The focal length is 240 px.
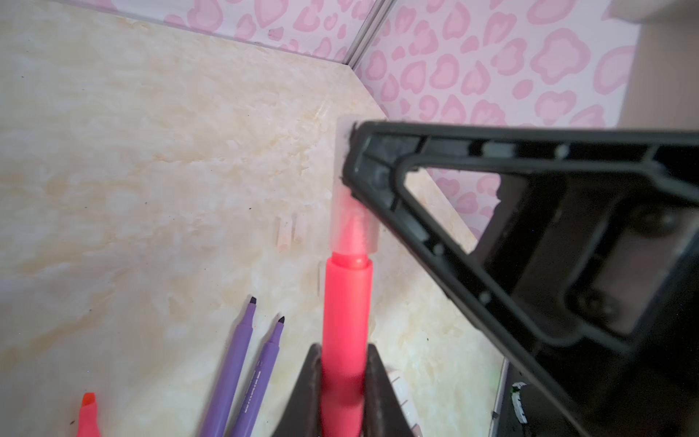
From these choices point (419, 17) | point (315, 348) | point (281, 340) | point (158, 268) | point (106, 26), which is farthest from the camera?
point (419, 17)

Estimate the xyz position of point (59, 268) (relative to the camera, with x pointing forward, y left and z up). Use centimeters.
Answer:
(18.1, 20.8, -3.5)

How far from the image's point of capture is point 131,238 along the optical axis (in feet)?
0.704

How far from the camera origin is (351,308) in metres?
0.071

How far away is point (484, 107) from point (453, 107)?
2.71 inches

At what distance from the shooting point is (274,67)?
0.475 m

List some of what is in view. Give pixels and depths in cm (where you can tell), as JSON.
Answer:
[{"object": "pink-red pen", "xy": [346, 303], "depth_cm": 7.1}, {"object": "tabletop", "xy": [151, 170], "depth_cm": 25.3}, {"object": "clear cap", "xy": [353, 212]}]

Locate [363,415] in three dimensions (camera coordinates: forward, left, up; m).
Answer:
(0.062, -0.006, -0.047)

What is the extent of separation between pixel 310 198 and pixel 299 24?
0.423 metres

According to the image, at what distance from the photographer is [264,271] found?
26.7cm

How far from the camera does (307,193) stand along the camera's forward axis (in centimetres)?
35.9

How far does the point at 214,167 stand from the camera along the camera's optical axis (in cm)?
29.5

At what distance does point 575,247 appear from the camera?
6.2 cm

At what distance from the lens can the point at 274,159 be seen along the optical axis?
0.356 metres

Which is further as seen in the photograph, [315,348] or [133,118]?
[133,118]

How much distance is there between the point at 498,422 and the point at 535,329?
41.5 centimetres

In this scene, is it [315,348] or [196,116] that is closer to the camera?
[315,348]

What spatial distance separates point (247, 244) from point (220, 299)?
6.0 cm
